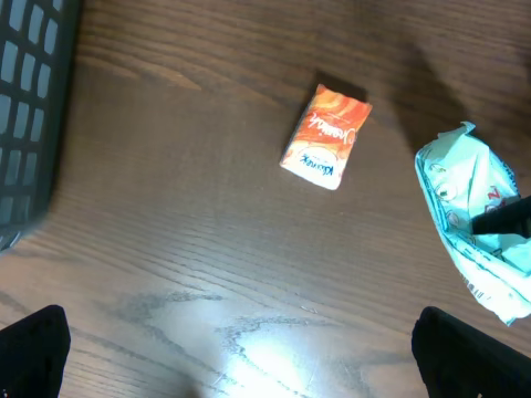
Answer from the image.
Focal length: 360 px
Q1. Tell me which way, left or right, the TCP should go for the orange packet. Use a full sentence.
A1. For alignment with the orange packet, the direction of travel is right.

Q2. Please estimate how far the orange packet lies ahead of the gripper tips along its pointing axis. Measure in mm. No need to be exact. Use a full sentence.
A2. The remaining forward travel before the fingers are even with the orange packet is 204mm.

